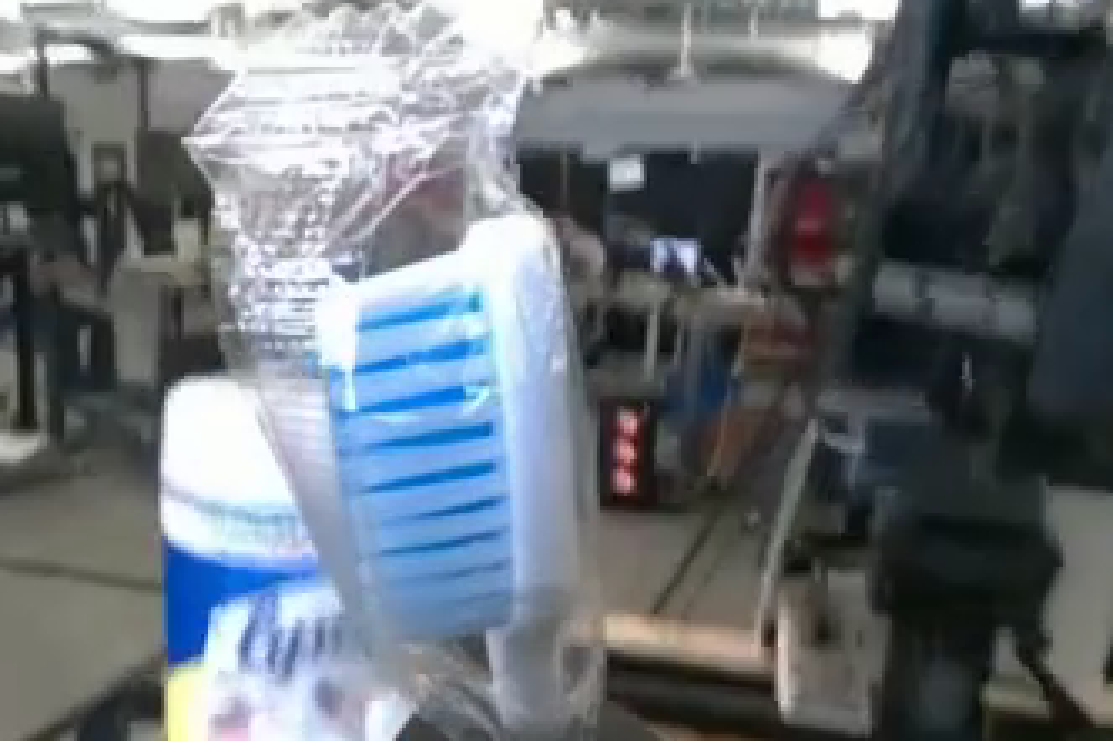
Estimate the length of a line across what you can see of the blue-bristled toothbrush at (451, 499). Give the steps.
Real size ≈ 2.0 cm
Edges: (320, 499), (578, 499)
Apparent size = 578 - 320 = 258 px
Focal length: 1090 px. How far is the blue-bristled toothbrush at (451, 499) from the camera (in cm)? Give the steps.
Distance from the camera = focal length × real size / apparent size = 1090 × 2.0 / 258 = 8.4 cm
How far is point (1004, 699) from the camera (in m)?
0.555
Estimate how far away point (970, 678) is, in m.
0.552
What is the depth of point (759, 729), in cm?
59.7
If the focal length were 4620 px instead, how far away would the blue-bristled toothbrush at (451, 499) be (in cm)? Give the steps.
Distance from the camera = focal length × real size / apparent size = 4620 × 2.0 / 258 = 35.8 cm
